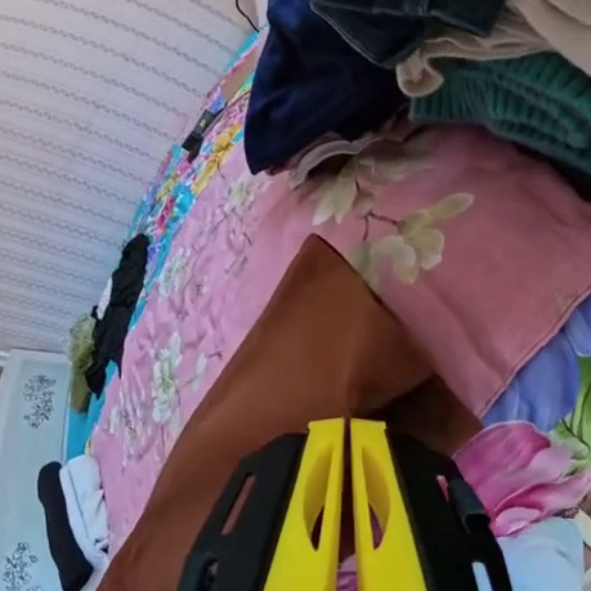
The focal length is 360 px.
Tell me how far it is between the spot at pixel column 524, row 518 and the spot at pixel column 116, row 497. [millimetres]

The distance is about 781mm.

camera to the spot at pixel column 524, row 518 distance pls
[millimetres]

Around 176mm.

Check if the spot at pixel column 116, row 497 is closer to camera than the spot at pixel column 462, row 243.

nope

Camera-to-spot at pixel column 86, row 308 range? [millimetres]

About 1907mm.

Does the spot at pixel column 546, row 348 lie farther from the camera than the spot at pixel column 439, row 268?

nope

